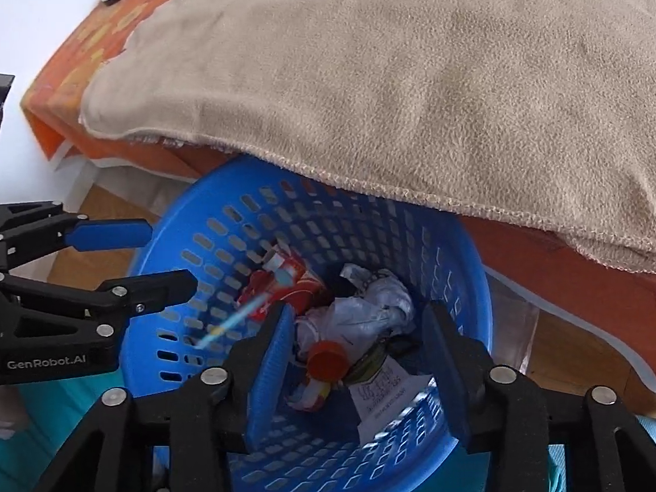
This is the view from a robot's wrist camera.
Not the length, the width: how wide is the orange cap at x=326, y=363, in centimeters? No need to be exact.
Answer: Looks like 5 centimeters.
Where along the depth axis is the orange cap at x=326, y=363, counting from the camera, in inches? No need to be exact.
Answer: Depth: 14 inches.
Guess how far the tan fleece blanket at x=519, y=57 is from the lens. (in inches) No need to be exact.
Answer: Approximately 6 inches.
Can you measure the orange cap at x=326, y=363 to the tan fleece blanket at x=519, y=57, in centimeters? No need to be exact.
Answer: That's roughly 34 centimeters.
